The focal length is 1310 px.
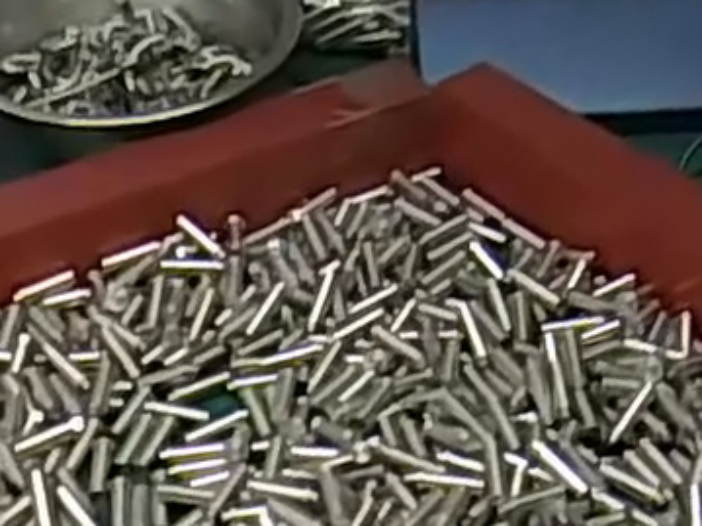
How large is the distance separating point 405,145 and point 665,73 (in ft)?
0.36

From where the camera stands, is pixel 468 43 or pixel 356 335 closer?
pixel 356 335

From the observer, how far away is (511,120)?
0.47 m

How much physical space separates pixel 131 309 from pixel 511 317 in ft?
0.40

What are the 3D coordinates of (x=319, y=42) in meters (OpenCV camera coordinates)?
(-0.013, -0.091, 0.555)

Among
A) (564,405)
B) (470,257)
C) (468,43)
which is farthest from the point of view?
(468,43)

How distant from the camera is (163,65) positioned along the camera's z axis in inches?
19.50

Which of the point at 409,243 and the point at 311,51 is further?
the point at 311,51

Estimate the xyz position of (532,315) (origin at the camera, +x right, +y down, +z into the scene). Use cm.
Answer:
(5.8, 1.7, 42.1)

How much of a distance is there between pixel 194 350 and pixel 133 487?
0.193ft

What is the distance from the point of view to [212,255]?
443 mm

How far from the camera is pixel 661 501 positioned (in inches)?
14.34

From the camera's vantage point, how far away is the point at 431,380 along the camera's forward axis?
405 mm

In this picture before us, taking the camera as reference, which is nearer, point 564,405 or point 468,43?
point 564,405

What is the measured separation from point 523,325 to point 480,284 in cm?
2.4

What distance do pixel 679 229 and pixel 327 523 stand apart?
6.58 inches

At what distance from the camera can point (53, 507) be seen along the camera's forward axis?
14.53 inches

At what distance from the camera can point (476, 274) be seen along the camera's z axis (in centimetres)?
43.6

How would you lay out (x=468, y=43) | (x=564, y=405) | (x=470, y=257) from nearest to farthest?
(x=564, y=405), (x=470, y=257), (x=468, y=43)

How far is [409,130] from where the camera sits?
0.47 meters

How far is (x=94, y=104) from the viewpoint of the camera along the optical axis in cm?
48.2

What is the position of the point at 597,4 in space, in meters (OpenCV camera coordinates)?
(0.098, -0.102, 0.532)

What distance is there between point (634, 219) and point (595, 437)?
9.3cm
